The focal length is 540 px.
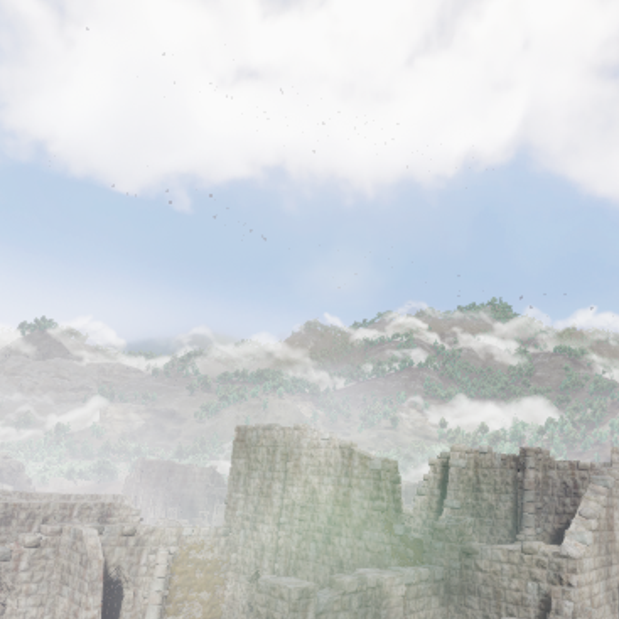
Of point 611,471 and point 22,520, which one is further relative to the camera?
point 22,520

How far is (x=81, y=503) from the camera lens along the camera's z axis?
29330 mm

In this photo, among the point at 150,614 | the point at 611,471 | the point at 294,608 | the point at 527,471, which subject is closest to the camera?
the point at 294,608

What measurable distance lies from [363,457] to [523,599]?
969 cm

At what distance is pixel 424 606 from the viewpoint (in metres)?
19.9

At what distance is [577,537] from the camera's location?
20079 millimetres

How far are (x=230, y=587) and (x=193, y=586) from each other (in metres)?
2.44

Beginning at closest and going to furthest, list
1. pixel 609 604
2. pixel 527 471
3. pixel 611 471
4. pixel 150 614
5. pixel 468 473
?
pixel 609 604, pixel 611 471, pixel 150 614, pixel 527 471, pixel 468 473

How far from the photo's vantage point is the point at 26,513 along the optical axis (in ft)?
88.5

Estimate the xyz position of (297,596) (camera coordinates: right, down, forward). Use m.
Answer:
(-0.28, 8.34, 14.95)

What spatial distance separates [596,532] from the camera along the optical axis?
2089 cm

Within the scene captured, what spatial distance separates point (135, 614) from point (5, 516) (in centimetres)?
789

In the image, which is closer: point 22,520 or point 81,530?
point 81,530

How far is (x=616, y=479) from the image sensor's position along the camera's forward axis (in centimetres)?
2395

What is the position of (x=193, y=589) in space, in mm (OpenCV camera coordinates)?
(-6174, 15494, 28764)

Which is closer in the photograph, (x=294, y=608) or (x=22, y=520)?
(x=294, y=608)

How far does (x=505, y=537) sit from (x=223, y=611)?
54.2 feet

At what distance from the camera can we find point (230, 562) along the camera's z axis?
30599mm

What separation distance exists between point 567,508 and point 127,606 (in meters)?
23.3

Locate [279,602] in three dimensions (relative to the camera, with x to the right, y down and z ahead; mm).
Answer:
(-803, 8450, 14820)

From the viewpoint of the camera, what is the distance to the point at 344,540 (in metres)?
26.1

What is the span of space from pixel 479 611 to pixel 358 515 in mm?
7183

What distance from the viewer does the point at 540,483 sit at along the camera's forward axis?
1144 inches
